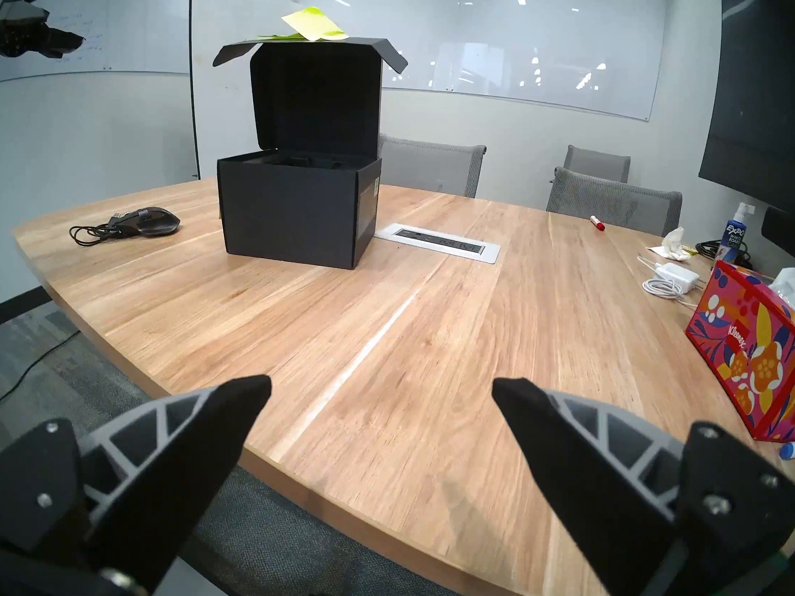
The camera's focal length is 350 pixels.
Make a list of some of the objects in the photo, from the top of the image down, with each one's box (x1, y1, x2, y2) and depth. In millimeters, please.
1. yellow sticky note: [282, 6, 349, 41], 463 mm
2. black cardboard box: [213, 38, 407, 269], 509 mm
3. gray mesh chair: [379, 134, 486, 198], 1257 mm
4. gray mesh chair: [563, 145, 631, 183], 2287 mm
5. gray mesh chair: [546, 168, 682, 236], 1054 mm
6. black computer mouse: [110, 207, 180, 237], 622 mm
7. crumpled white tissue: [648, 227, 691, 261], 815 mm
8. white power adapter: [654, 263, 699, 294], 591 mm

